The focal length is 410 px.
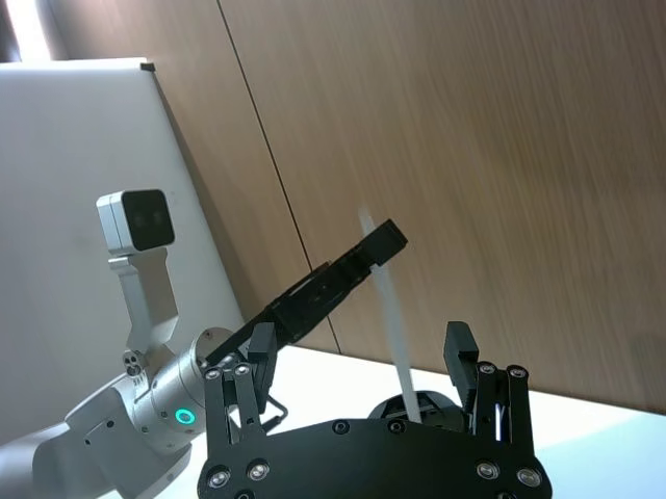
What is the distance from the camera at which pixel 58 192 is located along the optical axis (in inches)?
26.68

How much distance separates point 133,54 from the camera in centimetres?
79.7

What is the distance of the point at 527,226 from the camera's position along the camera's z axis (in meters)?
0.352

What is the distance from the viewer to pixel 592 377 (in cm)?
36.2

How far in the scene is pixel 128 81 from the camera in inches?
29.51

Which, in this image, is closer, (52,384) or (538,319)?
(538,319)

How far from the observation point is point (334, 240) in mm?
558

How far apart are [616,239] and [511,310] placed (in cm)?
12.0

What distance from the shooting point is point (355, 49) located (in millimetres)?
412

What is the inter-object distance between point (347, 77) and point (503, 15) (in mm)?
172

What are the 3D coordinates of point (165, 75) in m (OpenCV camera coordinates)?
(-0.302, -0.314, 0.736)

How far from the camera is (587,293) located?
1.101ft

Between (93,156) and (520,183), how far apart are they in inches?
27.27

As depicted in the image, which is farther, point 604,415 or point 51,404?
point 51,404

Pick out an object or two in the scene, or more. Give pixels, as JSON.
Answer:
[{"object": "straw", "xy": [393, 321]}]

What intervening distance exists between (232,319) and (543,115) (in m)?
0.722

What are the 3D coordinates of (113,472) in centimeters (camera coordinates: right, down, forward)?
(-13.8, 14.1, 25.6)

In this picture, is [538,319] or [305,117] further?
[305,117]
